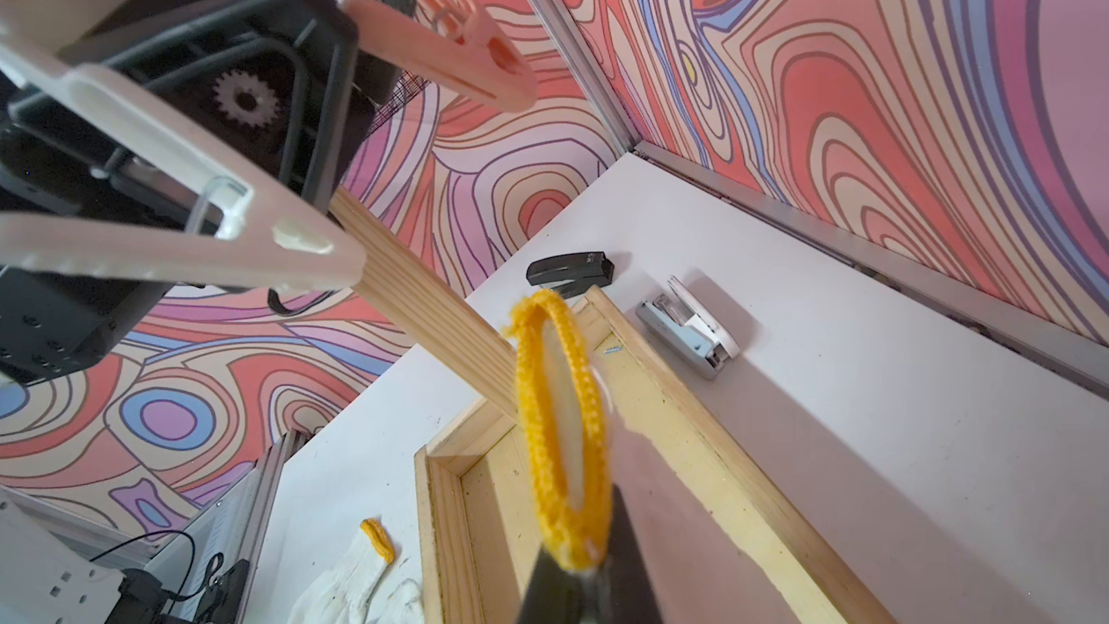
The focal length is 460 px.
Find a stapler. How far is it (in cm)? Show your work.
Position in the image: (678, 318)
Edge pixels: (671, 346), (707, 311)
Span in the image = √((707 − 671)² + (346 − 311)²) = 50 px
Real span ≈ 4.2 cm
Distance = focal length × real span ÷ span in the image = 460 × 4.2 ÷ 50 = 38.6 cm
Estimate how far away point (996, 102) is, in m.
0.24
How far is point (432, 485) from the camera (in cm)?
42.0
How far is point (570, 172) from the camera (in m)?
0.79
